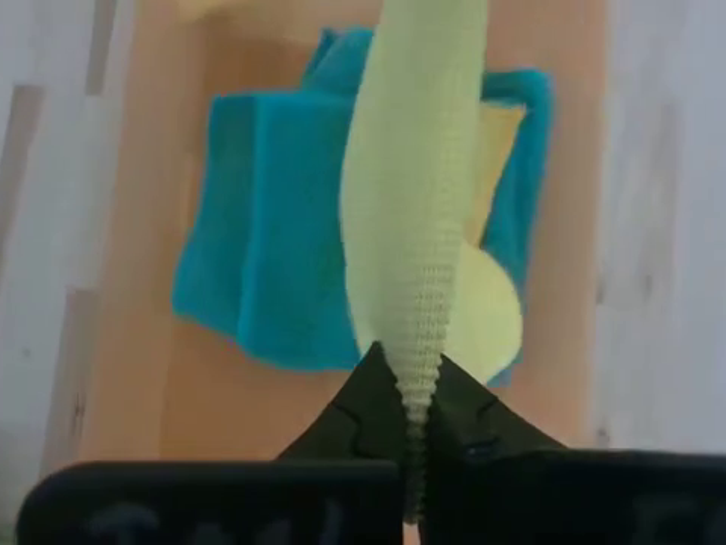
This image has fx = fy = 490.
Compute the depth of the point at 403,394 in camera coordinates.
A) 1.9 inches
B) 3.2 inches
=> B) 3.2 inches
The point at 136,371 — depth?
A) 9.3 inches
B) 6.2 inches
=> A) 9.3 inches
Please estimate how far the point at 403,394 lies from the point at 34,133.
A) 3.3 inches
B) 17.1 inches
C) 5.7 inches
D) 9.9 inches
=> D) 9.9 inches
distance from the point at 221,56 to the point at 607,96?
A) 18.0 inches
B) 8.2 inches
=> B) 8.2 inches
